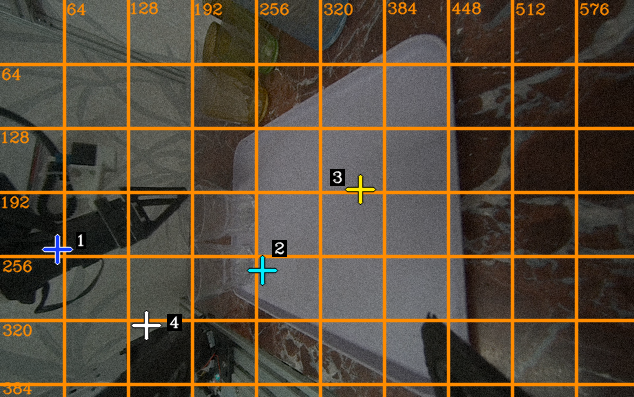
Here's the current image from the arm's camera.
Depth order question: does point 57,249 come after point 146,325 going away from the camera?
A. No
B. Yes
A
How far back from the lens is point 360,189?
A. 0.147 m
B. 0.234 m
B
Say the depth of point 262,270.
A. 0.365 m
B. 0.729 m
A
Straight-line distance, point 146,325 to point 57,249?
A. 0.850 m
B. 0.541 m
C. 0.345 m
B
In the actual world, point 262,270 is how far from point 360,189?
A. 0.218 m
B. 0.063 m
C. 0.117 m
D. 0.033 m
A
